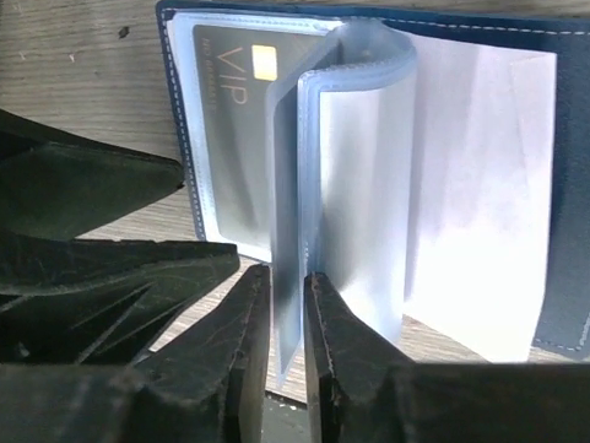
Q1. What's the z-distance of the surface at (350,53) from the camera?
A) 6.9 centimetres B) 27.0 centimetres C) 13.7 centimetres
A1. C

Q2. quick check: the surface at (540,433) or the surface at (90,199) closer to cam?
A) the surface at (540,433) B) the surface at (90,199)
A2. A

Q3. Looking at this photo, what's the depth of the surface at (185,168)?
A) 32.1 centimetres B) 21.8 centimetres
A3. B

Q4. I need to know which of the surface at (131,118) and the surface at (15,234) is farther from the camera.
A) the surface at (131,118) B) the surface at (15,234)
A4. A

